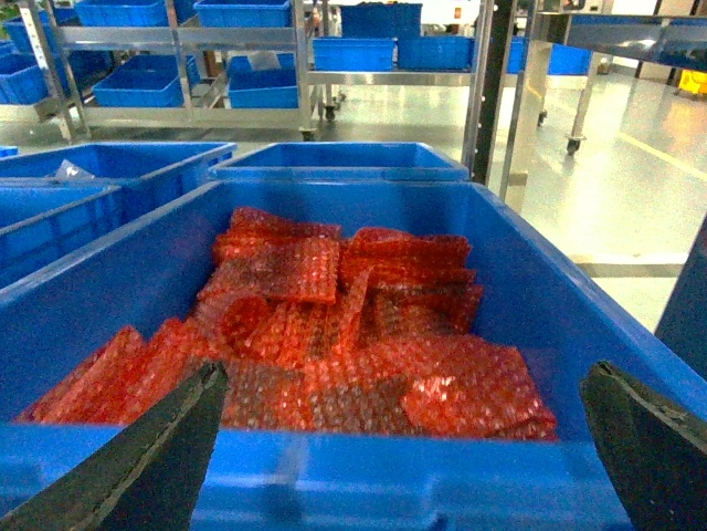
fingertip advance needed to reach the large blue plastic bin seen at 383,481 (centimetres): 1.0
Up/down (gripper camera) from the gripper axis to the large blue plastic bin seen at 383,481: down
